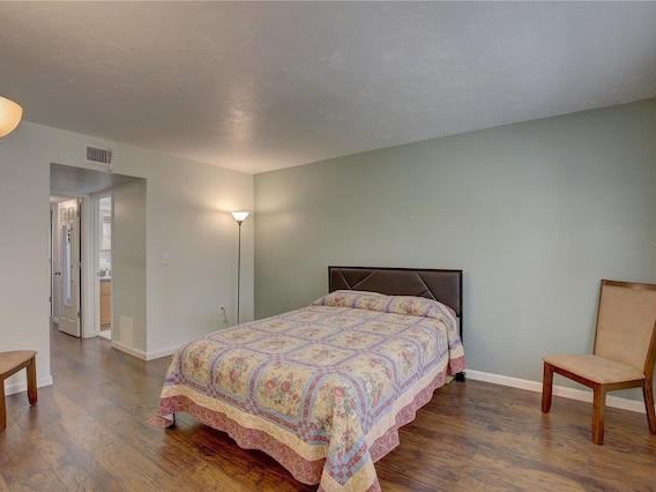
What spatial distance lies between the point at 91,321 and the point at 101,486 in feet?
12.9

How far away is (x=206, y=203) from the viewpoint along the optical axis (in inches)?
181

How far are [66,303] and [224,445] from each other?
15.0 feet

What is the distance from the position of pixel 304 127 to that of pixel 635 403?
3.53 meters

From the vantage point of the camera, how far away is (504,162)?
3.27 meters

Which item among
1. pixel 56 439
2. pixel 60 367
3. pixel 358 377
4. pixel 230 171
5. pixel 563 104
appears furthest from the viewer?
pixel 230 171

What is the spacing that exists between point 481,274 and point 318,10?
8.82ft

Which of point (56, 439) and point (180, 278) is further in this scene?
point (180, 278)

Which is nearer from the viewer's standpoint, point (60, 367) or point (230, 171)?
point (60, 367)

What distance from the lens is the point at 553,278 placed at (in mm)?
3034

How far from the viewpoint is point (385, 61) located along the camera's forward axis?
2.14 metres

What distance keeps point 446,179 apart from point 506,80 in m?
1.27

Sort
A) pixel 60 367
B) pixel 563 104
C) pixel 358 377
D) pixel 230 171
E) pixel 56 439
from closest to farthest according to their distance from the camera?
pixel 358 377 → pixel 56 439 → pixel 563 104 → pixel 60 367 → pixel 230 171

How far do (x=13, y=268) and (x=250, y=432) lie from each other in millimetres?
2685

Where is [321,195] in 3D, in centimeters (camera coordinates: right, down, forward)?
(-8, -65, 453)

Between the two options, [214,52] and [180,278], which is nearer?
[214,52]

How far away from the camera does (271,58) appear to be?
2084 mm

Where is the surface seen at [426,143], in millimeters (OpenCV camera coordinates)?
(1040, -1079, 3691)

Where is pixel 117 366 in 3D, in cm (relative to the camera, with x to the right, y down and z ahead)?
(-225, 129, 373)

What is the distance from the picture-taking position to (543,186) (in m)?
3.08

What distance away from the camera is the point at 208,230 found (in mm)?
4615

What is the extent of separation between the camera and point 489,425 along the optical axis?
250 cm

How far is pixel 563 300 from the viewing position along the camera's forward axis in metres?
3.00
